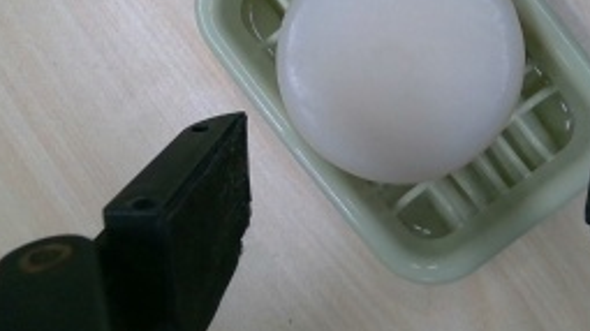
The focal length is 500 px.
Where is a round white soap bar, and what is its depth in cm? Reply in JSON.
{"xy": [401, 56], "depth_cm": 12.4}
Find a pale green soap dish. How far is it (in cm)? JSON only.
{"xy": [230, 3], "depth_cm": 14.8}
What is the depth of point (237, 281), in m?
0.189
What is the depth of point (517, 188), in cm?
15.4
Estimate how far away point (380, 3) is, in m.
0.123
